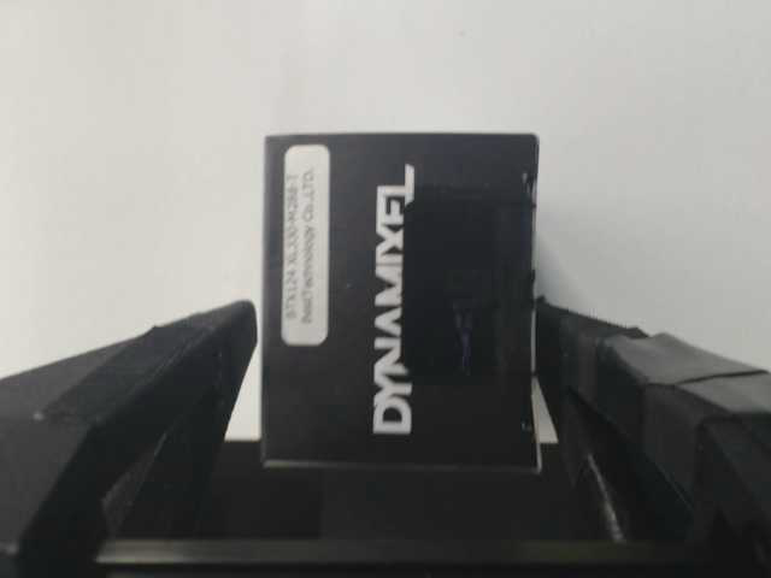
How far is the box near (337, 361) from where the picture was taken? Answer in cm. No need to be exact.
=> It's roughly 13 cm from the lens.
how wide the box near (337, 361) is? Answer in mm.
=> Probably around 48 mm.
